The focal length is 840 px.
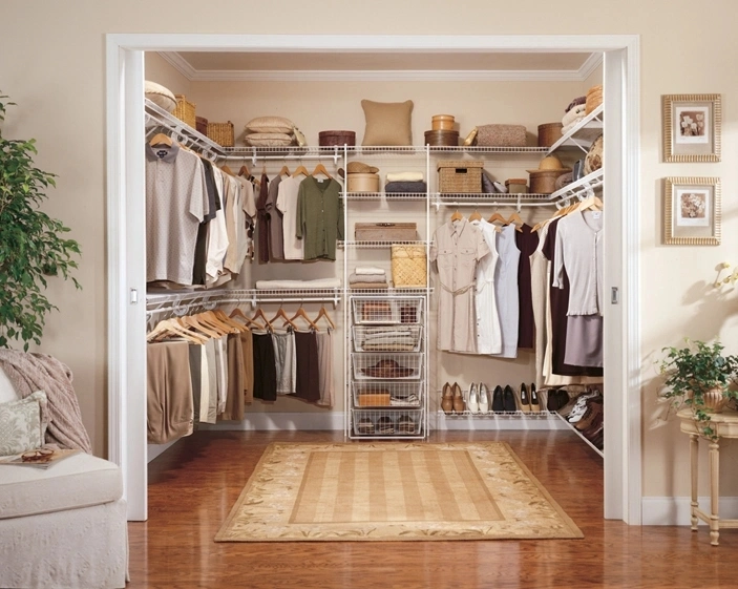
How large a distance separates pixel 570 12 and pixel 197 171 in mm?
2258

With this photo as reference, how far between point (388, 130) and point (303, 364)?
75.4 inches

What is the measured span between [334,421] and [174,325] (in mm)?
1908

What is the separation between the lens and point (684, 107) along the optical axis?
12.9 feet

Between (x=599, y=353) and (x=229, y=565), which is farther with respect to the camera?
(x=599, y=353)

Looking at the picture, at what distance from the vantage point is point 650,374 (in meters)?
3.96

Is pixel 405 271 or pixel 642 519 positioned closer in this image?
pixel 642 519

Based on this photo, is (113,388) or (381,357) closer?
(113,388)

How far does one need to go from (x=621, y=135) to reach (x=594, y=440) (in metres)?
2.02

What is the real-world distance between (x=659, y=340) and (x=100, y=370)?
8.69 ft

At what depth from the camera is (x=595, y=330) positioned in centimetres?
510

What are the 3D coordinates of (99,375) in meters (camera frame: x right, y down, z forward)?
(-1.27, 0.38, 3.95)

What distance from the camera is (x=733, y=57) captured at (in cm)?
396

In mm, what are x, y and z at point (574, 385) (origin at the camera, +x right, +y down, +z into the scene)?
(1423, 631, 5793)

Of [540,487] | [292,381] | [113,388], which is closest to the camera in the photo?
[113,388]

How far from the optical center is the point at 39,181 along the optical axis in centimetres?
387

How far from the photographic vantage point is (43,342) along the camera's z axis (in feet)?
12.9

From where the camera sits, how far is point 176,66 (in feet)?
20.4

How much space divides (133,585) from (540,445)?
136 inches

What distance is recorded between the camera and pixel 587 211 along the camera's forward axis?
207 inches

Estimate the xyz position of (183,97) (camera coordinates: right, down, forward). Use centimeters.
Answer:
(-120, -127, 541)

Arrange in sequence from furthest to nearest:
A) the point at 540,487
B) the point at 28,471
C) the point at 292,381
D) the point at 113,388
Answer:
the point at 292,381 > the point at 540,487 > the point at 113,388 > the point at 28,471

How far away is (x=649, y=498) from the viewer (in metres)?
3.96
